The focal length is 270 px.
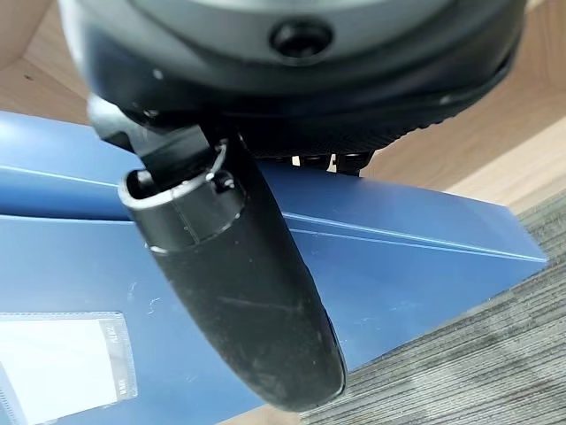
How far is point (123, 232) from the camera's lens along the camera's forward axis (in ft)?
0.252

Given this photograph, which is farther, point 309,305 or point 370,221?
point 370,221

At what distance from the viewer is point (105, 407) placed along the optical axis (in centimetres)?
15.3

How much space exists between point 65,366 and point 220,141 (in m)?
0.144

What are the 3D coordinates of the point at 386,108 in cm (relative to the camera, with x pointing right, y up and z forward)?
(2.3, 2.5, 6.0)

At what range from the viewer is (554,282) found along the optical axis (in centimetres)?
47.0

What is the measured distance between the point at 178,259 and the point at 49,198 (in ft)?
0.139

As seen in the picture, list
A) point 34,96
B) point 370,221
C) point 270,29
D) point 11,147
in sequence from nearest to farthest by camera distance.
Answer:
point 270,29, point 11,147, point 370,221, point 34,96

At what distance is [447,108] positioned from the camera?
0.197 ft

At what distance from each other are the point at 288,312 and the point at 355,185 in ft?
0.229

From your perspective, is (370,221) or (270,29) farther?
(370,221)

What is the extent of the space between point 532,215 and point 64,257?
0.721 metres

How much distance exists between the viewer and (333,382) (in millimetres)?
81

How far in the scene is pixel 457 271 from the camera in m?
0.129

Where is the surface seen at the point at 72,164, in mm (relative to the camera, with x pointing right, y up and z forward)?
(-55, 15, 70)

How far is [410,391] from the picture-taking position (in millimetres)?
543

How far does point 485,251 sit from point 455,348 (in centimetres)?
52.6

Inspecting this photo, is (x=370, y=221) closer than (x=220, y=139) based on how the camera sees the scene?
No

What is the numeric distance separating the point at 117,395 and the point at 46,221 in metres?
0.120

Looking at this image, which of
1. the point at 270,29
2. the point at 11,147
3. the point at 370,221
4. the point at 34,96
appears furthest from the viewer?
the point at 34,96

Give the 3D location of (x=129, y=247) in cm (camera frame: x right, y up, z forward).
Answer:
(-4.6, -0.8, 8.0)

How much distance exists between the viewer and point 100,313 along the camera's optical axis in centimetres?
9.6

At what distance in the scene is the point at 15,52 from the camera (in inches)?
18.94
